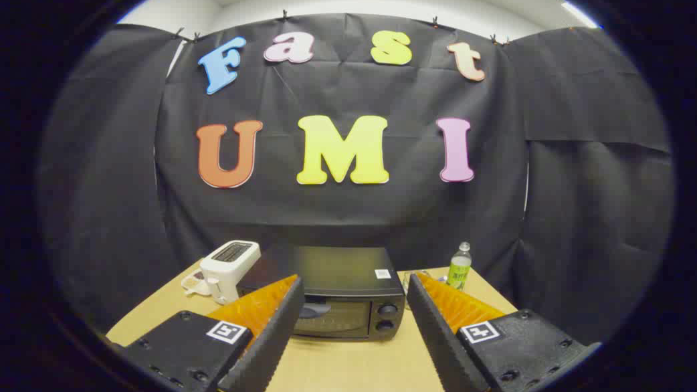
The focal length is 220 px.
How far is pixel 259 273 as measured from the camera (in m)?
0.384

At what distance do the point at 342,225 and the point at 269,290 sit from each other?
65.7cm

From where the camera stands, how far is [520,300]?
0.696 meters

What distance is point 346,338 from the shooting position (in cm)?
35.4

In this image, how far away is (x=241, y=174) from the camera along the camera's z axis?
2.443ft

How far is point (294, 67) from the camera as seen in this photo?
751mm

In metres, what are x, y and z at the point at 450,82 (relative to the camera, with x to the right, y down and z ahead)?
(0.471, -0.611, 0.788)

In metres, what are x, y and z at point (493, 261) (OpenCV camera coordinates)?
(0.696, 0.372, 0.821)

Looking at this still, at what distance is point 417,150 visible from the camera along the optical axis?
798 millimetres

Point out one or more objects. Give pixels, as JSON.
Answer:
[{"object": "light wooden table", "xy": [339, 377]}]

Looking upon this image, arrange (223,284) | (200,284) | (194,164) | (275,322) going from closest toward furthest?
(275,322) → (223,284) → (200,284) → (194,164)

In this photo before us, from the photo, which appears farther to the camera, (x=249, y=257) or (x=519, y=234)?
(x=519, y=234)

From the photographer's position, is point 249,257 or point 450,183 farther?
point 450,183

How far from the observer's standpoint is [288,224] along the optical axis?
2.469 feet

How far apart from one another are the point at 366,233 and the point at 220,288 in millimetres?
544

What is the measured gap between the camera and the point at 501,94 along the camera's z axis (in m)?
0.772

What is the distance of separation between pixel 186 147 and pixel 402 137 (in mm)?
907

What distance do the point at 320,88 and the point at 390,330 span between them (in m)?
0.937
